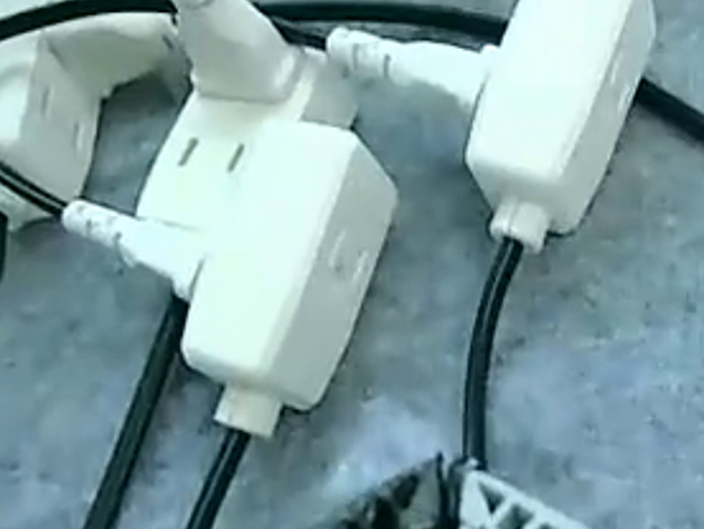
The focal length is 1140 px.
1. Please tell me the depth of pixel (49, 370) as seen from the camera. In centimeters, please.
roughly 24.7 cm
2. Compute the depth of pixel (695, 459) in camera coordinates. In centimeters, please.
roughly 18.0 cm
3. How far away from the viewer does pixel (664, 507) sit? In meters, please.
roughly 0.177 m
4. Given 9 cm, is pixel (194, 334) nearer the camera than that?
nope
